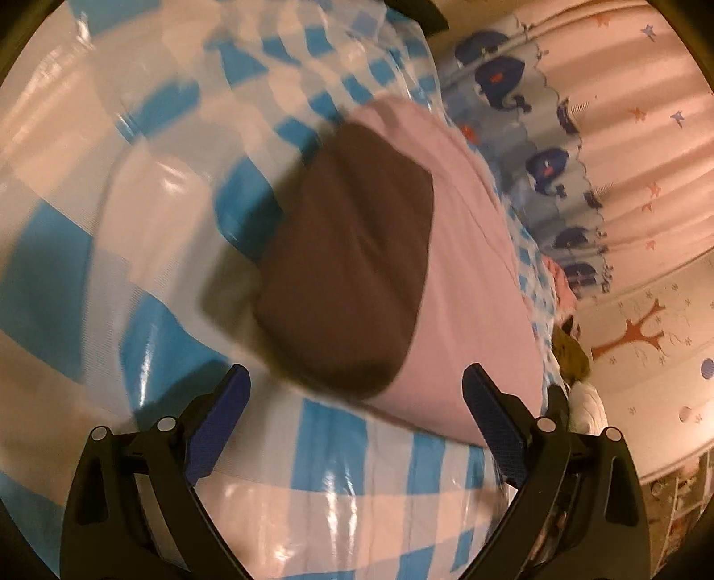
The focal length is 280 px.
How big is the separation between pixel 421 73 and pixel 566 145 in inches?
28.11

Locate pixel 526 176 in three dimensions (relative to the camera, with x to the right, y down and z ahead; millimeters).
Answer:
(663, -449, 851)

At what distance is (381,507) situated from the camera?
14.2 cm

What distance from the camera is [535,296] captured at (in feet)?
2.790

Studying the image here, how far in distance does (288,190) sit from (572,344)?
1724 millimetres

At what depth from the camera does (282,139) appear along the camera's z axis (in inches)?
7.41

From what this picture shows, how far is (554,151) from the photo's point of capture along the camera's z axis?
0.760 m

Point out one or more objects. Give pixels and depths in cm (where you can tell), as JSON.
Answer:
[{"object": "folded pink garment", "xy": [464, 286]}, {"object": "stuffed toy", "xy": [571, 353], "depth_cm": 119.4}, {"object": "folded brown garment", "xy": [353, 263]}, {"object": "tree decal", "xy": [638, 336]}, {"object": "blue-and-white checked plastic cover", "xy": [339, 451], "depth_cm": 14.2}]

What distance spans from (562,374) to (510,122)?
1272 millimetres

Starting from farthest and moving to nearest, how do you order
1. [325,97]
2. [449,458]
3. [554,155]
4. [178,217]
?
[554,155], [325,97], [449,458], [178,217]

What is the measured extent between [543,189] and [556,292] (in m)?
0.657

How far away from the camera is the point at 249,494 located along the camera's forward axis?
9.6 cm

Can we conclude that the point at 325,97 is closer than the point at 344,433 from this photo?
No

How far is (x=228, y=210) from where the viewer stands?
0.135 metres

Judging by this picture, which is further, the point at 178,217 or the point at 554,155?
the point at 554,155

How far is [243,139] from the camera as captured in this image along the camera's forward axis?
156mm

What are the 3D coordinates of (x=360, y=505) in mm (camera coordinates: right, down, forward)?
(4, 130, 133)

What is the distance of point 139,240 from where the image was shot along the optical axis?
0.298 feet
